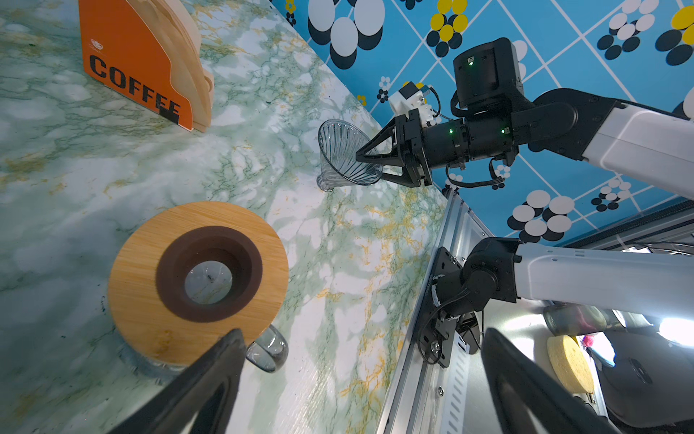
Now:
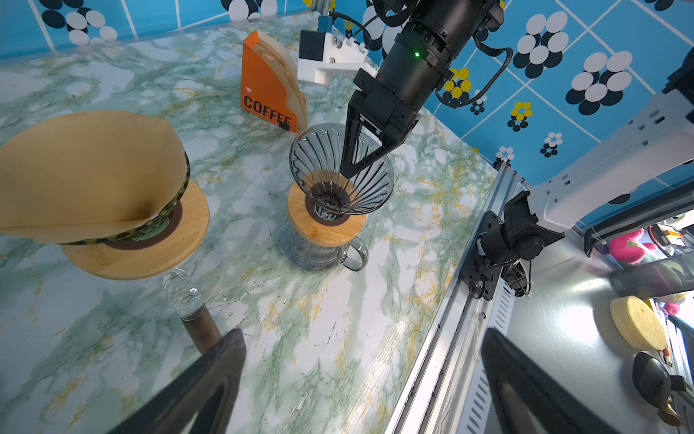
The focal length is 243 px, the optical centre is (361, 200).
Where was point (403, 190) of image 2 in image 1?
[348, 222]
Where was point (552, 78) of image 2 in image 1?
hidden
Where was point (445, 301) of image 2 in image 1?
[397, 378]
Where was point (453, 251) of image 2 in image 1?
[405, 304]
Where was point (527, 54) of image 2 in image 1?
hidden
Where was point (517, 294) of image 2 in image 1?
[472, 351]
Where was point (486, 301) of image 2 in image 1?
[442, 369]
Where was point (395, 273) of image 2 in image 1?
[332, 350]
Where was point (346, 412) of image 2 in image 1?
out of view
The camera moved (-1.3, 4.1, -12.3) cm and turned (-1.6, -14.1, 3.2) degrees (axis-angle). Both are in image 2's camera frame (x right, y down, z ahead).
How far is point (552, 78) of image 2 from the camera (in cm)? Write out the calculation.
Match in image 1: hidden, so can't triangulate
Depth ≈ 55.9 cm
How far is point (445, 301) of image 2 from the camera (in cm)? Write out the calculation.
Match in image 1: (397, 378)
Lens distortion: small, but non-square pixels can throw off triangulation
Depth ≈ 42.2 cm
